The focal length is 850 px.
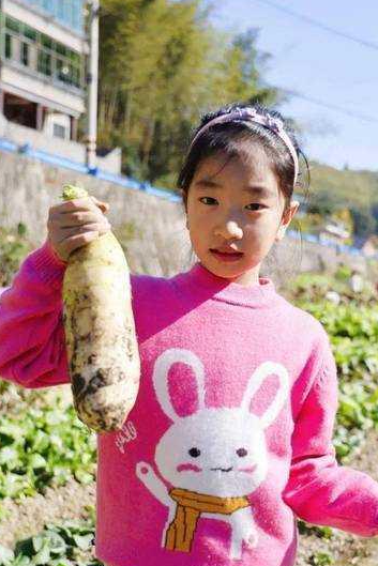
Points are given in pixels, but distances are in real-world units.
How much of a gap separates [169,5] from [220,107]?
36564 mm

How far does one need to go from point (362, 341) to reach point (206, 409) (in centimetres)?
792

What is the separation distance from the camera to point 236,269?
1.63 m

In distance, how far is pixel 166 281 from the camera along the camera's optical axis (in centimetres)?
170

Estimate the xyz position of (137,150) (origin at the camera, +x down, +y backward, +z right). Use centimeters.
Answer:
(-616, -3989, -239)

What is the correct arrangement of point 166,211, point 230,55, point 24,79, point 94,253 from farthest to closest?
point 230,55
point 24,79
point 166,211
point 94,253

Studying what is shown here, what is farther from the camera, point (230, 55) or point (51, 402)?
point (230, 55)

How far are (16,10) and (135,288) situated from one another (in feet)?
96.2

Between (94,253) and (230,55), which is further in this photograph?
(230,55)

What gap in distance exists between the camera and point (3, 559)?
3377 mm

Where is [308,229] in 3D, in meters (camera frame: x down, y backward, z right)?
(-3.16, -50.27, 7.08)

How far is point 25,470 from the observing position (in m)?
4.46

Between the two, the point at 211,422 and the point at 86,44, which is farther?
the point at 86,44

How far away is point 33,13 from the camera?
30.0 metres

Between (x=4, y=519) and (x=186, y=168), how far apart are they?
2.77 m

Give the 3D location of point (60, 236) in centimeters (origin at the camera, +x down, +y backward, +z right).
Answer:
(-8, -149, -22)

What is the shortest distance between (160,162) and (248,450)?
39062 millimetres

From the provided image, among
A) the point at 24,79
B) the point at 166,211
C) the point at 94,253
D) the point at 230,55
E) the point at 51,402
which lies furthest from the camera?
the point at 230,55

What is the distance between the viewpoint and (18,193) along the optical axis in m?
12.1

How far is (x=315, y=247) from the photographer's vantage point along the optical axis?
78.9ft

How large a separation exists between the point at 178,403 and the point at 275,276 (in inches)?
35.6

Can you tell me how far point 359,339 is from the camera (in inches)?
372

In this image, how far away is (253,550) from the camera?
60.8 inches
